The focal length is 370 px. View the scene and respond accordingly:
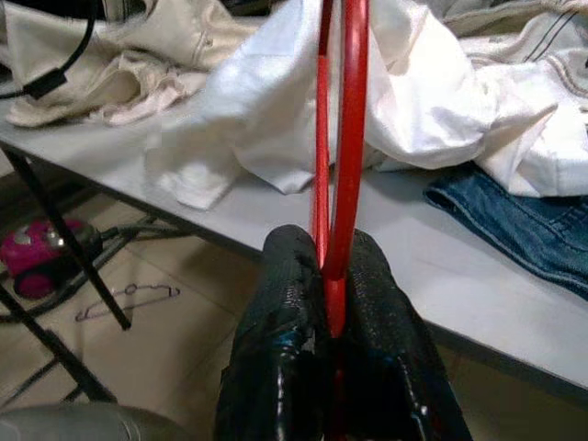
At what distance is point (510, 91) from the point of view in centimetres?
22.8

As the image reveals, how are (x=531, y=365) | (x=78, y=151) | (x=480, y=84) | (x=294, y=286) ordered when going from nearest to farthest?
(x=294, y=286), (x=531, y=365), (x=480, y=84), (x=78, y=151)

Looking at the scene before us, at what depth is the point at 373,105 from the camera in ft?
0.790

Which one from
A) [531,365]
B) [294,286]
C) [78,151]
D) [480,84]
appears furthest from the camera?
[78,151]

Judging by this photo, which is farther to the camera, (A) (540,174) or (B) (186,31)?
(B) (186,31)

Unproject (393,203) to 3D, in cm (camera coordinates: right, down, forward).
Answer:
(7.1, -0.9, 26.4)

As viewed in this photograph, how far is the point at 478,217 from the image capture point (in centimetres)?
22.9

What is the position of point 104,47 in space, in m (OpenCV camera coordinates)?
(-0.268, -0.237, 0.517)

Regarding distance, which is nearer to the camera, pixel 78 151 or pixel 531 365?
pixel 531 365

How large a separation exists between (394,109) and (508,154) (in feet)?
0.245

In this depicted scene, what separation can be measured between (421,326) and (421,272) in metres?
0.163

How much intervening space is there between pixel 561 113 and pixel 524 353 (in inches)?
6.30

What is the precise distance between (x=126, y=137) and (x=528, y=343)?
411 mm

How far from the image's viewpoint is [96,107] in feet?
1.596

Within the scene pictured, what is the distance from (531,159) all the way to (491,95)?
0.045 meters

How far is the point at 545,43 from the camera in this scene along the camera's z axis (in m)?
0.306

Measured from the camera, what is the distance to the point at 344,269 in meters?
0.069

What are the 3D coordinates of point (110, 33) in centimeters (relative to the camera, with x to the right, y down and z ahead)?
(-25.7, -25.5, 51.3)

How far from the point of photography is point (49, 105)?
485 mm

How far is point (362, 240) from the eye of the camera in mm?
80

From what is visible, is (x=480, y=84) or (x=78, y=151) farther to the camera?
(x=78, y=151)

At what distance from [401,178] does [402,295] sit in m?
0.232

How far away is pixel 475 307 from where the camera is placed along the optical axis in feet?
0.637
